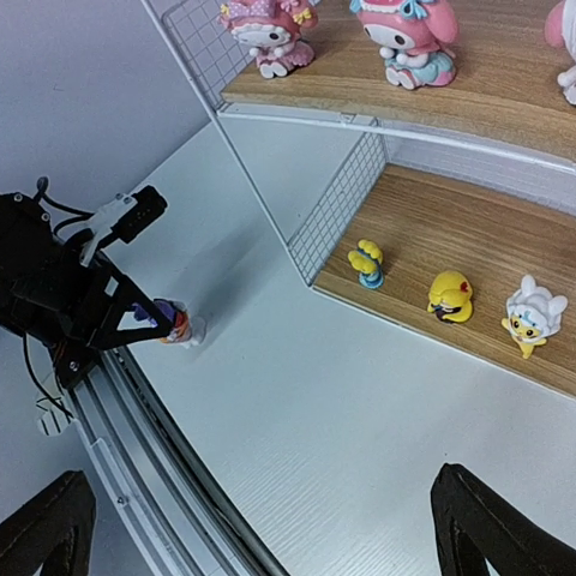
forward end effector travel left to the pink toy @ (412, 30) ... 4.7 in.
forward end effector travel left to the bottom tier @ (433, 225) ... 13.2 in.
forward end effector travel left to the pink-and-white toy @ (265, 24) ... 7.0 in.
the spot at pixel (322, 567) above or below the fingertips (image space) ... Below.
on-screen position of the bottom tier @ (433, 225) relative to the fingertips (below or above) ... Above.
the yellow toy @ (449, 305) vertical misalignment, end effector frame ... 2.7 in down.
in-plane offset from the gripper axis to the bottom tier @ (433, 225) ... 7.3 in to the right; 1.3 in down.
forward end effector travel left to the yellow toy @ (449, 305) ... 8.8 in.
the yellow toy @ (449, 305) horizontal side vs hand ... Right.
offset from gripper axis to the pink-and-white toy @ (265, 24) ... 0.1 in to the right; 5.2 in up.
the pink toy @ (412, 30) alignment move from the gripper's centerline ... 2.6 in to the right; 4.8 in up.
